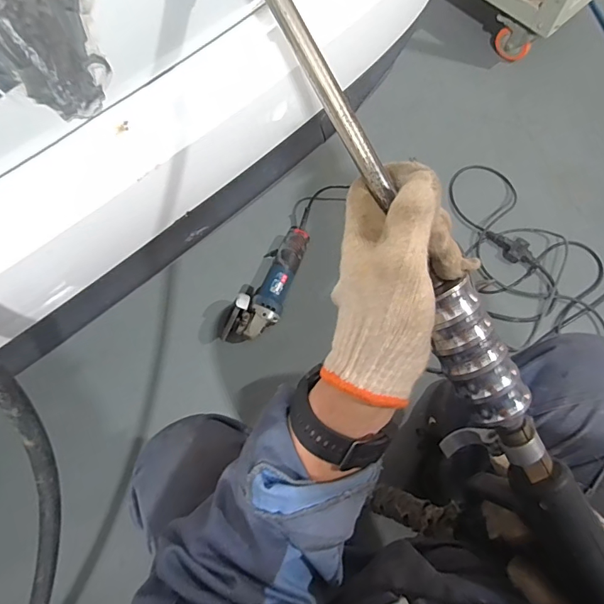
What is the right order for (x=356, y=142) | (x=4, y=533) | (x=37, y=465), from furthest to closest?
(x=4, y=533) > (x=37, y=465) > (x=356, y=142)

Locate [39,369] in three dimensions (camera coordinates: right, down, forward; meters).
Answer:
(-0.498, 0.121, 0.890)

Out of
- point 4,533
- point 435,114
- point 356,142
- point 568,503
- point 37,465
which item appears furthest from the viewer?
point 435,114

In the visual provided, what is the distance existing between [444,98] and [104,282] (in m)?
1.039

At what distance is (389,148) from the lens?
110.4 cm

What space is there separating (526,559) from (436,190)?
328 mm

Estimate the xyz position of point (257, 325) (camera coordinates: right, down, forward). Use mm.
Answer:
(-88, 41, 928)

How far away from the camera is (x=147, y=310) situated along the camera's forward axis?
100.3 centimetres

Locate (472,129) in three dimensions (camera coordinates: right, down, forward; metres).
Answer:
(0.467, -0.473, 1.099)

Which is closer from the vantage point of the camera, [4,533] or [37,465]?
[37,465]

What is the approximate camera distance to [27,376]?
87.2cm

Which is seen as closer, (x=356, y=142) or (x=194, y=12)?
(x=356, y=142)

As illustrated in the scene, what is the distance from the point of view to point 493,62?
1.222 meters

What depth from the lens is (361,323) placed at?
0.802 ft

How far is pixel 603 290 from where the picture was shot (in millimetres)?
947

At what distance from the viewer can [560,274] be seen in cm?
95.4

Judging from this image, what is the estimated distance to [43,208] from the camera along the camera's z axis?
14.19 inches

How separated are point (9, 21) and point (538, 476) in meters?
0.444

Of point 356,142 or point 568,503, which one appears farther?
point 568,503

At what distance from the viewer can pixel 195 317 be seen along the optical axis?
1.037 m

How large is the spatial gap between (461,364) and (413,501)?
395 mm

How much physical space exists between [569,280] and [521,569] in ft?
2.518

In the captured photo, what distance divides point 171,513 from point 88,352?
0.615 meters
